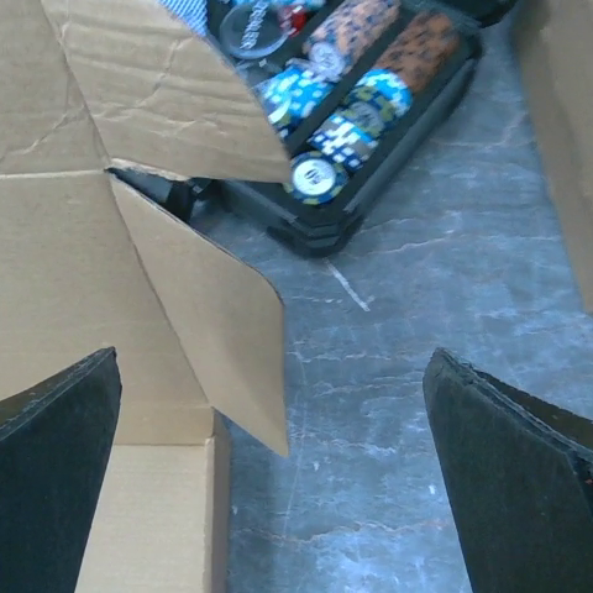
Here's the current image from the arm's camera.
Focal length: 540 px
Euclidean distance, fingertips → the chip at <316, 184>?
0.224 m
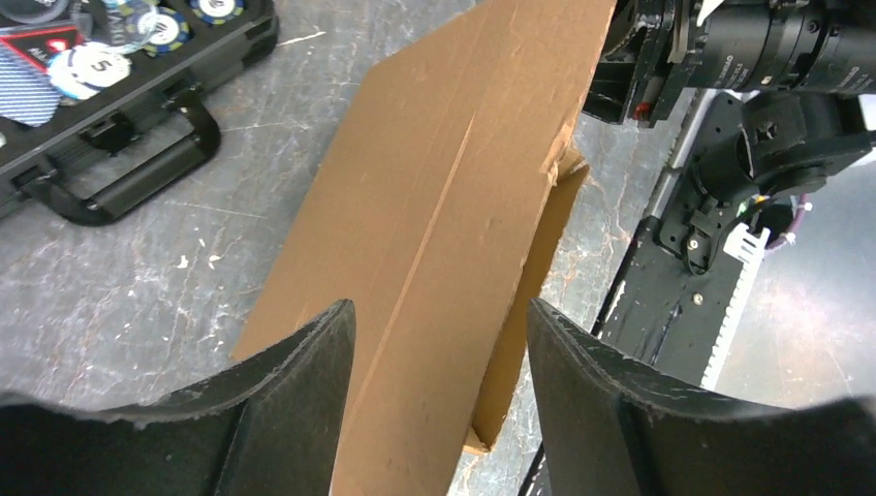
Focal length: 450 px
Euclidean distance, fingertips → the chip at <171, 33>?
0.353 m
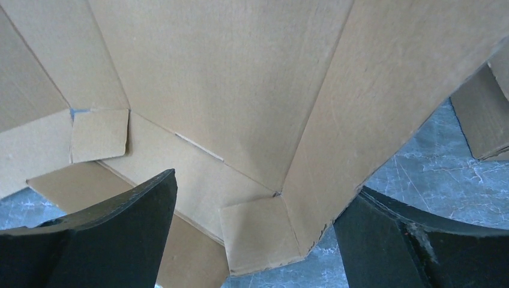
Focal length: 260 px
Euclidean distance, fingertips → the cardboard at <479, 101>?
0.229 m
